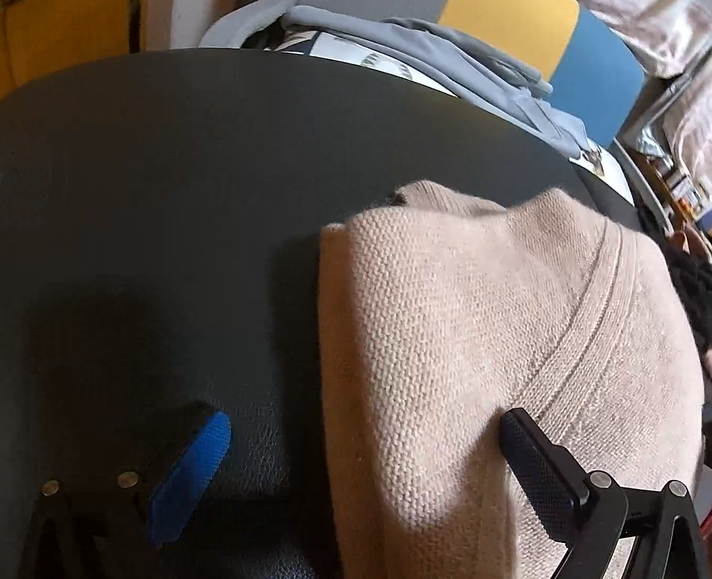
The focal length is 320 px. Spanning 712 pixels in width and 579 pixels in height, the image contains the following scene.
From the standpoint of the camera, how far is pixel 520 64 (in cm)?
59.2

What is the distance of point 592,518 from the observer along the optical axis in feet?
0.15

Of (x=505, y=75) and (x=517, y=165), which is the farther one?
(x=505, y=75)

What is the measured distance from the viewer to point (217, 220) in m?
0.16

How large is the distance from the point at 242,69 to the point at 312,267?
0.25 metres

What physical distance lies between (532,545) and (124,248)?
249 millimetres

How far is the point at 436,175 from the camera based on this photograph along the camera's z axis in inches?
9.28

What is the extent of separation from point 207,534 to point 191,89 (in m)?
0.32

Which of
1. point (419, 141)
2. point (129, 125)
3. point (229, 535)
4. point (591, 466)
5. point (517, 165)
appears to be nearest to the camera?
point (229, 535)

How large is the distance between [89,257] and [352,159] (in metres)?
0.18

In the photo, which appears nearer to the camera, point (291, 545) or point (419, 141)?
point (291, 545)

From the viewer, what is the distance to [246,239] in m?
0.16

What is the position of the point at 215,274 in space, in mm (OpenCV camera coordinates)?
(-69, -8, 148)

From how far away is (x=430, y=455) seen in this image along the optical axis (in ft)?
0.32

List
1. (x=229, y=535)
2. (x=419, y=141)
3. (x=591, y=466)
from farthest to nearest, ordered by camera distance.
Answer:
(x=419, y=141) > (x=591, y=466) > (x=229, y=535)

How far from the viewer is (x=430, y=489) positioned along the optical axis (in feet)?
0.29

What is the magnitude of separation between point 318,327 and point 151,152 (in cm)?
17.2

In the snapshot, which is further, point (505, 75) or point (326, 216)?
point (505, 75)

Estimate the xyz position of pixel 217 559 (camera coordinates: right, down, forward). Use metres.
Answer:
(-0.057, 0.106, 0.085)

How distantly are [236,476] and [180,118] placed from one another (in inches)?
9.74

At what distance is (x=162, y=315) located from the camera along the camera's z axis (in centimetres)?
13.0

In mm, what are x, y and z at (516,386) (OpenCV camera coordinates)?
(75, 44, 131)

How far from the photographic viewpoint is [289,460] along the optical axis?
11.5 cm
